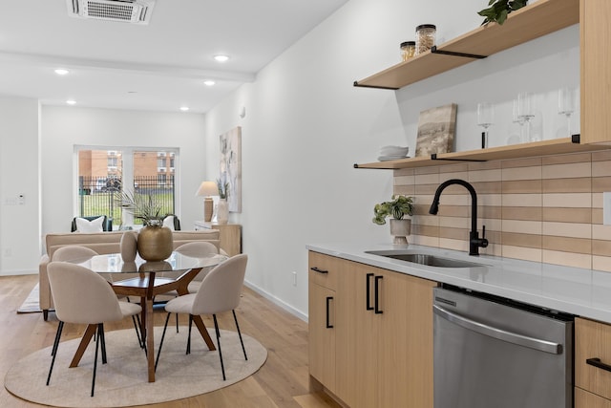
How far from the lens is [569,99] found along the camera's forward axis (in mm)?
1954

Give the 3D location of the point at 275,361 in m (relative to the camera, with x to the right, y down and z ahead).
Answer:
(-0.21, 1.09, 3.61)

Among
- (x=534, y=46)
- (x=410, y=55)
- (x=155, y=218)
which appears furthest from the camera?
(x=155, y=218)

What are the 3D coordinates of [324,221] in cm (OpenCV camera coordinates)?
(16, 14, 435)

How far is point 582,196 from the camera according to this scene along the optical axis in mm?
2025

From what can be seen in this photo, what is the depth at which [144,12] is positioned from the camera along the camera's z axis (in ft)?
13.4

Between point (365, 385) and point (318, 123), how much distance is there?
2.53m

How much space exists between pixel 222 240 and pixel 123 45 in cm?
262

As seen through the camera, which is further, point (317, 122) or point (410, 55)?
point (317, 122)

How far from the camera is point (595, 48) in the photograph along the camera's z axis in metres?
1.57

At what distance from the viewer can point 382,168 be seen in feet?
10.3

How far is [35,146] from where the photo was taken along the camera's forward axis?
25.0 feet

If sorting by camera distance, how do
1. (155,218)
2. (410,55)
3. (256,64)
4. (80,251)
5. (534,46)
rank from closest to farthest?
(534,46) → (410,55) → (155,218) → (80,251) → (256,64)

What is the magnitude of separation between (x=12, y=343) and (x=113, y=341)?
788mm

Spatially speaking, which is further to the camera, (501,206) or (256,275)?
(256,275)

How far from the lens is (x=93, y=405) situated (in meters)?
2.87

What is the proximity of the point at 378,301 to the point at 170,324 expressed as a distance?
2828 mm

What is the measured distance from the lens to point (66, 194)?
27.0 ft

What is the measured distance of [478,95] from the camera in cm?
261

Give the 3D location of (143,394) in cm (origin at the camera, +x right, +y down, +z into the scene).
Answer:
(-94, 110, 303)

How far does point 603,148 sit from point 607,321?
84 cm

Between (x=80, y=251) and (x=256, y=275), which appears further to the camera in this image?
(x=256, y=275)

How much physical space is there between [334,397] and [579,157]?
1.76 meters
